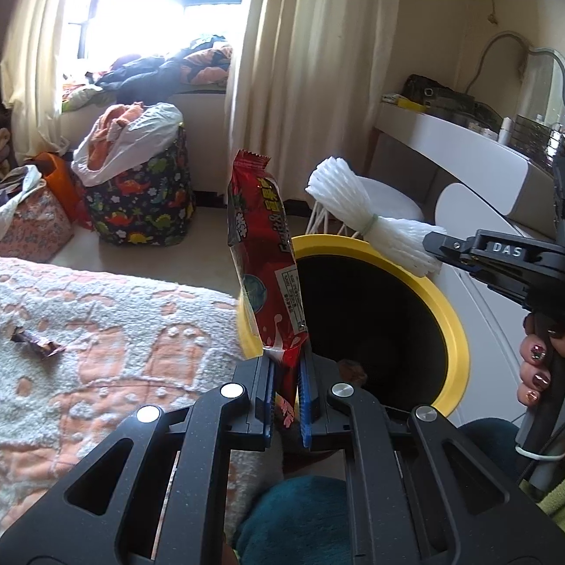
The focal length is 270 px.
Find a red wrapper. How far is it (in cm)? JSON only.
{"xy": [258, 229], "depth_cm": 10.3}
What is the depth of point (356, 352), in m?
0.421
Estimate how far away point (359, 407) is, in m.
0.070
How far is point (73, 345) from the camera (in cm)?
20.6
